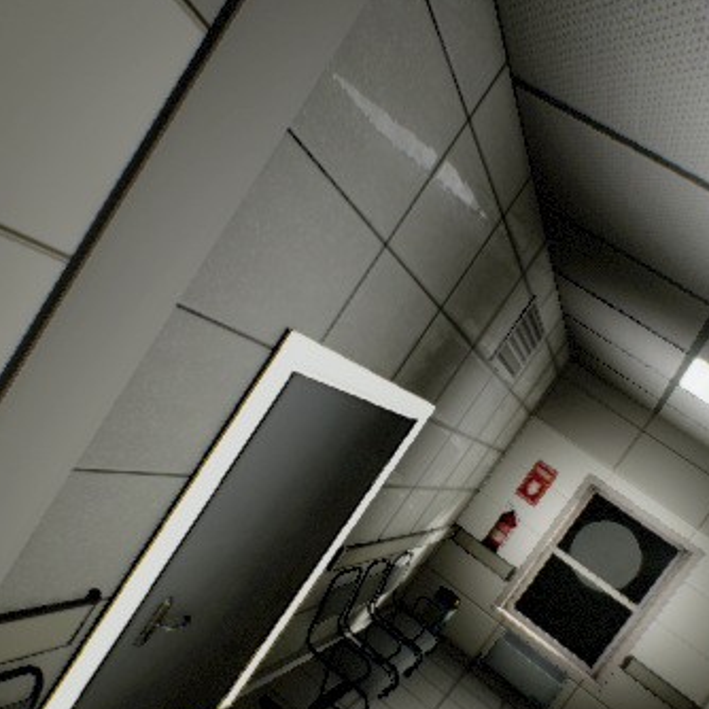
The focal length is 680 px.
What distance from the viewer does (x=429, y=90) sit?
2.10 metres

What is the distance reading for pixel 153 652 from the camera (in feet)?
8.80

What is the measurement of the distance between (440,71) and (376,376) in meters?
1.23

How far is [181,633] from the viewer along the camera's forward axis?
110 inches

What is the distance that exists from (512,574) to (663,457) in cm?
194

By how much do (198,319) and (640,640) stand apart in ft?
20.2

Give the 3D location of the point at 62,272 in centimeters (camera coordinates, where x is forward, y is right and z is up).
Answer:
(142, -55, 14)

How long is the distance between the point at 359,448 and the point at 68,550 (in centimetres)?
160

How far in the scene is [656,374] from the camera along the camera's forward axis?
490 centimetres

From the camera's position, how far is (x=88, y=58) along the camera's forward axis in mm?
1251

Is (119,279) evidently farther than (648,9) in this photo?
No

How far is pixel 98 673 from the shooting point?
2.40m

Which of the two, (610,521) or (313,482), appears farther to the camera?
(610,521)

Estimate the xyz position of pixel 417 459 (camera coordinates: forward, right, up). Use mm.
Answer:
(4297, 412, -690)

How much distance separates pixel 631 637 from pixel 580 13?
6.10 meters

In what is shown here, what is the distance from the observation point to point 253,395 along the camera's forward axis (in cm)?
219

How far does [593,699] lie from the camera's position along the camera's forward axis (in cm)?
621

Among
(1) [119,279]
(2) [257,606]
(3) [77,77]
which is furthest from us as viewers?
(2) [257,606]

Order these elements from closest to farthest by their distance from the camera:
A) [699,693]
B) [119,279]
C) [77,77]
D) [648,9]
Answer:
[77,77] < [119,279] < [648,9] < [699,693]

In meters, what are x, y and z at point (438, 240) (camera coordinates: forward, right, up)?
(2.72, 0.34, 0.42)

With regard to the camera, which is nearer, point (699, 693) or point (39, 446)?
point (39, 446)

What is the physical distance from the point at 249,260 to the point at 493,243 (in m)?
1.66

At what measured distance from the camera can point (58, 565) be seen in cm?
191
